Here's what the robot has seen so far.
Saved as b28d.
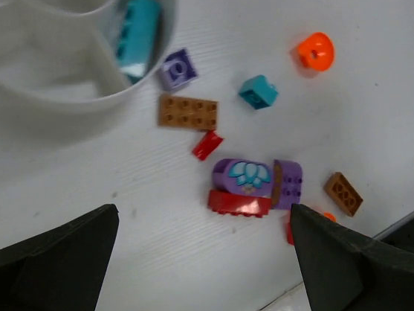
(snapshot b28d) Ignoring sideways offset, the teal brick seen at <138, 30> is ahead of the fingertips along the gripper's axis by 5.8 in.
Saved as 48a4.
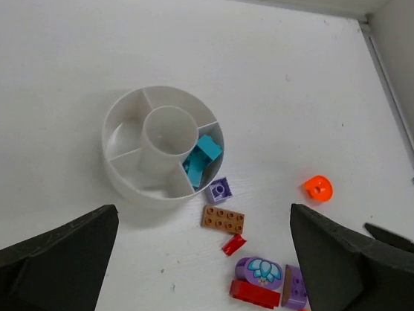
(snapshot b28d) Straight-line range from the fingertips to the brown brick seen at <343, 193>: 12.6 in.
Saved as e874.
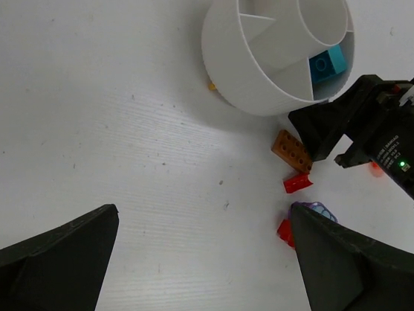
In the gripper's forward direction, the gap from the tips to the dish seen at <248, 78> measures 6.1 in.
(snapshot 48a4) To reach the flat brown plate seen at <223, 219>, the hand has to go right.
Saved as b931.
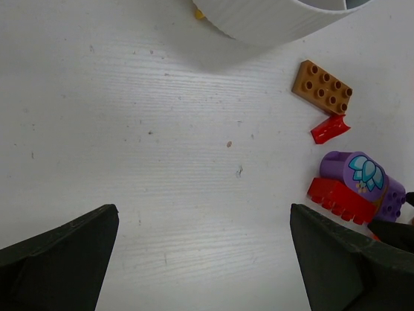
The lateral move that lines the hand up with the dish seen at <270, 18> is 1.7 in to the right.
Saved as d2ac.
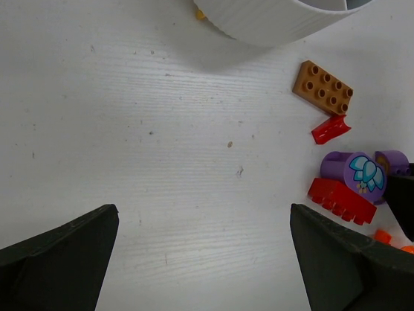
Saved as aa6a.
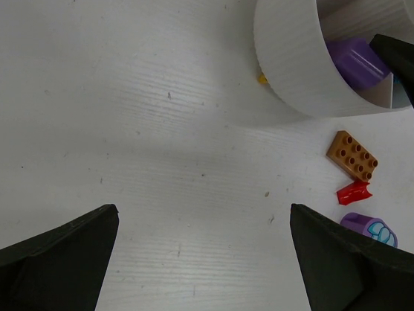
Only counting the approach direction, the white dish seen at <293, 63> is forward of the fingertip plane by 4.6 in.
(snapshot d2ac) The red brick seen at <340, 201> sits 7.2 in from the gripper's fingertips.
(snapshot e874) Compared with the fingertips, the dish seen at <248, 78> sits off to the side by 1.5 in to the right.
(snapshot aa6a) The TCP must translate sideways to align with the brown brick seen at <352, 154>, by 6.2 in to the right.
